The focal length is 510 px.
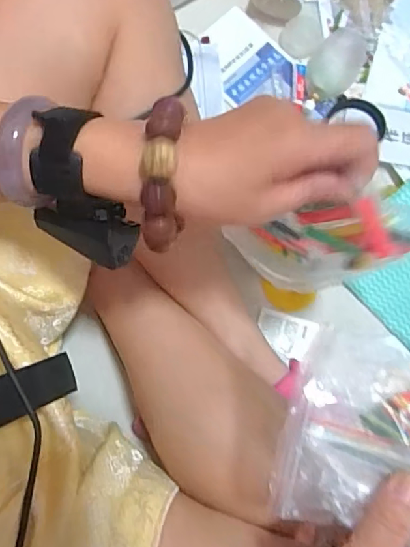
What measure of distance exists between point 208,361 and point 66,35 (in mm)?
278

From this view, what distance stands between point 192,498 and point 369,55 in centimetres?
50.6

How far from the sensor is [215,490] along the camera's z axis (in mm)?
389

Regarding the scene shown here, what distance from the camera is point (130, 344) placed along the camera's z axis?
46.0cm

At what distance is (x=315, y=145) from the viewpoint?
0.884 feet

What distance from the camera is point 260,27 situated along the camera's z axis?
590 mm

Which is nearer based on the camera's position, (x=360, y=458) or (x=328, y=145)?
(x=328, y=145)

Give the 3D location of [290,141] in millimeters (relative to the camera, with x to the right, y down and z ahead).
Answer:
(43, -70, 266)

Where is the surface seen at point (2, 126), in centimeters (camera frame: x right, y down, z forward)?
(-12.2, -8.9, 28.8)

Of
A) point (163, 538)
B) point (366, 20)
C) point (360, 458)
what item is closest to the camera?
point (360, 458)

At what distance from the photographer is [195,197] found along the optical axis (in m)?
0.280

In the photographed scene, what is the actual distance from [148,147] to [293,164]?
0.253 feet

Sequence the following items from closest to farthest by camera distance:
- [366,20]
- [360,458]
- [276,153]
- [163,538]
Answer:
[276,153], [360,458], [163,538], [366,20]

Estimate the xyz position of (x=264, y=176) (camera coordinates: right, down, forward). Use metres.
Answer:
(0.030, -0.054, 0.273)

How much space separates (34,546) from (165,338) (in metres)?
0.180

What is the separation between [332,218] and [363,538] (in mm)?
174

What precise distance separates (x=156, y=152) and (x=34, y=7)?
0.653ft

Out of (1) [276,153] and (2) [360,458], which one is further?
(2) [360,458]

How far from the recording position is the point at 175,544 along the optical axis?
36.9 centimetres

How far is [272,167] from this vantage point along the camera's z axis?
10.69 inches

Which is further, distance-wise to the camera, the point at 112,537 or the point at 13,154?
the point at 112,537

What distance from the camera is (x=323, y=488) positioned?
0.997 feet

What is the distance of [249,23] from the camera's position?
58.9 cm
